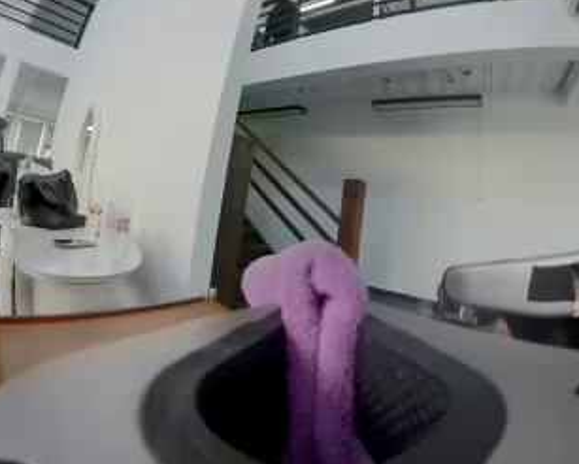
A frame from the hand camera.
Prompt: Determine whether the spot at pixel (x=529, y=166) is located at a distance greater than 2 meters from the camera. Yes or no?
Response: yes

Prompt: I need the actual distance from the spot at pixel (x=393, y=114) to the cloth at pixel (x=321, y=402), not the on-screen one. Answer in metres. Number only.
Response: 3.77

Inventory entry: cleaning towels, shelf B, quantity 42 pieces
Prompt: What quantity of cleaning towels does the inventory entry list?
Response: The entry lists 42 pieces.

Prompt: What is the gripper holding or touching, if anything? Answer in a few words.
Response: A fuzzy purple cloth

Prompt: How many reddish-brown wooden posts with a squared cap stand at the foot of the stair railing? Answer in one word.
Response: One

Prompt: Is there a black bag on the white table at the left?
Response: Yes, a black bag is sitting on the white table.

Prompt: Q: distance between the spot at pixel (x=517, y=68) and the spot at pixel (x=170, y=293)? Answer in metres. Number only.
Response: 3.45

